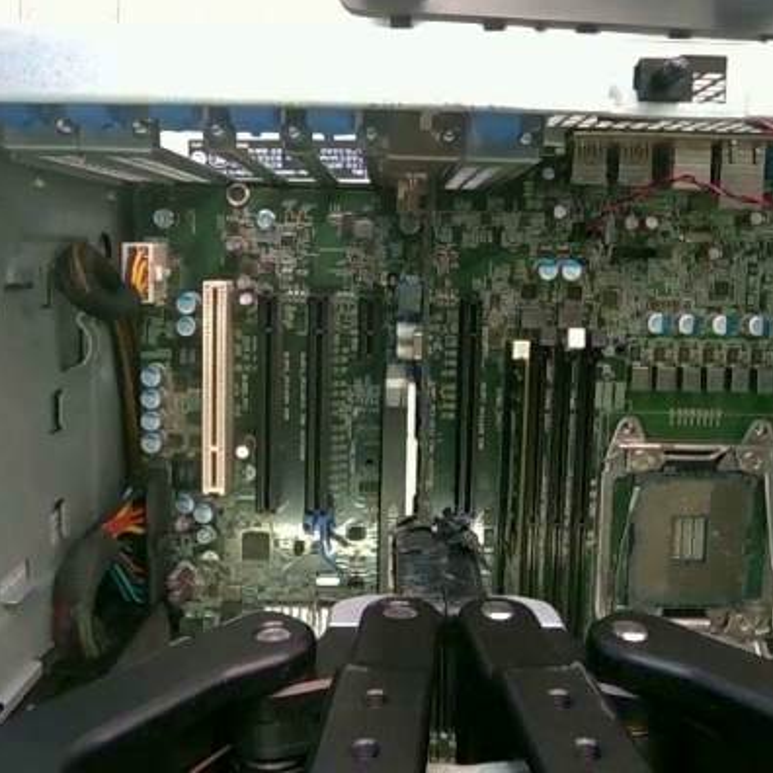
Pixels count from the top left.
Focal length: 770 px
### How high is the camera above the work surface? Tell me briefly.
It's 32.5 centimeters up.

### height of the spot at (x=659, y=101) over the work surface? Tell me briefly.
It's 16.2 centimeters up.

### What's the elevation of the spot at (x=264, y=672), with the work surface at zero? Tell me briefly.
It's 23.4 centimeters up.

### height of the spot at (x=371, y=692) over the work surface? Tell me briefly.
It's 24.0 centimeters up.

